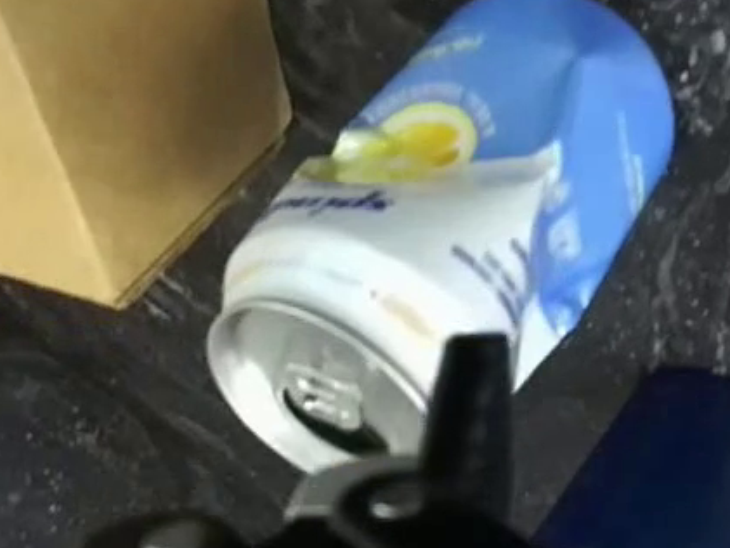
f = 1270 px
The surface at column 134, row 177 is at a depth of three hundred forty-two millimetres.
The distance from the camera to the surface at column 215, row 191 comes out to three hundred seventy-two millimetres.
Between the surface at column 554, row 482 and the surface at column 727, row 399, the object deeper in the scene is the surface at column 554, row 482.
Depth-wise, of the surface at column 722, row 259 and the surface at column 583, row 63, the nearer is the surface at column 583, row 63.
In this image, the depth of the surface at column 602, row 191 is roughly two hundred seventy-six millimetres.
